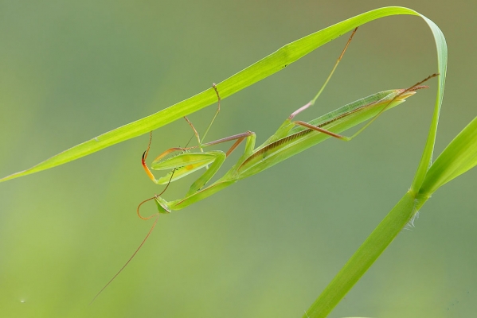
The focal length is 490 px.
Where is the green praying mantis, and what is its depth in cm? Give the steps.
Location: (261, 154)
Opposite edges: (96, 295), (435, 75)
Span in pixels = sqrt((435 - 96)**2 + (295 - 75)**2) = 404 px
Physical span ~ 9.3 cm
Depth = focal length * physical span / span in pixels = 490 * 9.3 / 404 = 11.3 cm
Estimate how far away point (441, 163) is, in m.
0.082
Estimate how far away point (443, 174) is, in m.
0.082
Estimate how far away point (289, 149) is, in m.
0.112
